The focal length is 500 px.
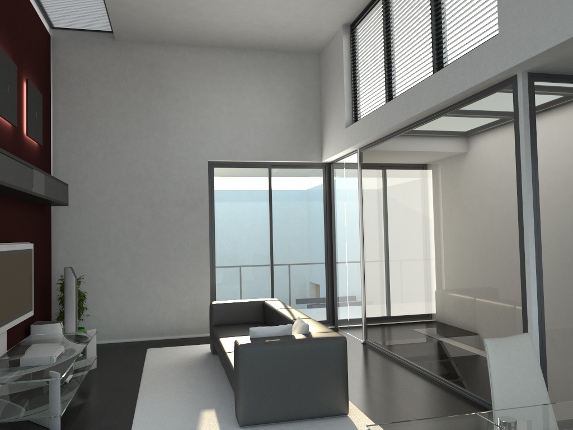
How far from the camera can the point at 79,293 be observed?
6986mm

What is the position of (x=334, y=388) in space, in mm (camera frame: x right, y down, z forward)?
(389, 1414, 4039)

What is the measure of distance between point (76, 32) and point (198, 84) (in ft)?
6.25

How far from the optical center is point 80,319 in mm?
6769

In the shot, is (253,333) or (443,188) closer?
(253,333)

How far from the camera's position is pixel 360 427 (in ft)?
12.6

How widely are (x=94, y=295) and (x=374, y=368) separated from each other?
13.7 ft

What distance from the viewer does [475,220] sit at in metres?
4.35

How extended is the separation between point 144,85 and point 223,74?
4.01 ft

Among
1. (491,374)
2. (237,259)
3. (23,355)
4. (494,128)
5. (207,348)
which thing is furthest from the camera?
(237,259)

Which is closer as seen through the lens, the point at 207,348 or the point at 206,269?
the point at 207,348

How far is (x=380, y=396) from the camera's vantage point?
4587 mm

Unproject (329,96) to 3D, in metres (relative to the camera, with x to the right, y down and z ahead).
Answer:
(0.67, -1.85, 7.72)

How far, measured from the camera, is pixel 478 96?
4.28 metres

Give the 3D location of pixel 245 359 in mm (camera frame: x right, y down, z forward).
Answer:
(-318, 1134, 3892)

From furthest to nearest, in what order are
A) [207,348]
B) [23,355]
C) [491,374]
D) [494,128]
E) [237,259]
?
[237,259], [207,348], [23,355], [494,128], [491,374]

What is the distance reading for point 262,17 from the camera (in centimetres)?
681

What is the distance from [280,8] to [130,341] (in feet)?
16.9

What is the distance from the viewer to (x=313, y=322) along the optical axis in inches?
186

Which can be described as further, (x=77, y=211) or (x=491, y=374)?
(x=77, y=211)

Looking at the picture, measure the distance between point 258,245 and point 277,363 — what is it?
4069 mm

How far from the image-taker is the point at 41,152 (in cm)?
662

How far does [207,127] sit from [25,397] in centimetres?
461
